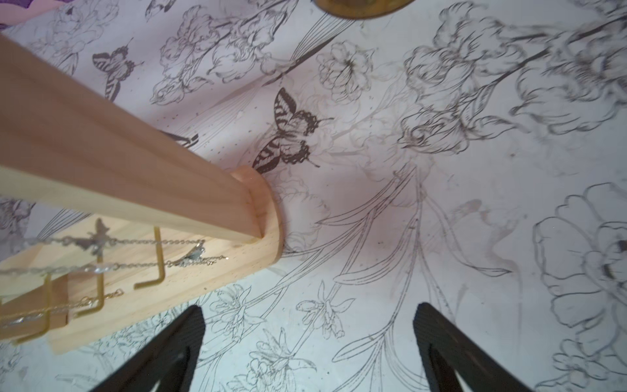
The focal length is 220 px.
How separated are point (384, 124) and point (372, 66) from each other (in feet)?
0.190

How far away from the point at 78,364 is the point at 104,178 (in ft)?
0.855

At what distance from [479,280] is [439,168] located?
3.22 inches

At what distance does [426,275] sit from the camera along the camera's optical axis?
165 millimetres

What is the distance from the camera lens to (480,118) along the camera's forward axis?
0.180 m

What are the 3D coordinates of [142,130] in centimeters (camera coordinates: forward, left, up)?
(9.7, 7.3, 2.5)

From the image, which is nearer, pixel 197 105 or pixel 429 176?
pixel 429 176

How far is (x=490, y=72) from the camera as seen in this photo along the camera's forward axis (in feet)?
0.610

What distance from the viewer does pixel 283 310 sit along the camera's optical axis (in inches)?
7.14

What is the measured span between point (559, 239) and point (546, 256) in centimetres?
1.5

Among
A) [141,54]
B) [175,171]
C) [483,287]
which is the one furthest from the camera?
[141,54]

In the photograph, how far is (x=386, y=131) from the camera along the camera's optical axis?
7.65 inches

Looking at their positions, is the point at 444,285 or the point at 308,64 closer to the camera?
the point at 444,285

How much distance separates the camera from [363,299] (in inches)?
6.71

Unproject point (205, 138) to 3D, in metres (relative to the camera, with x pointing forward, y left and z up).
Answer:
(0.235, 0.109, 0.054)

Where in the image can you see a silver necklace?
(142,242)

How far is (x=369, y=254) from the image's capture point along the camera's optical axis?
0.579 feet

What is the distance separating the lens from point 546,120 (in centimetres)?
16.9
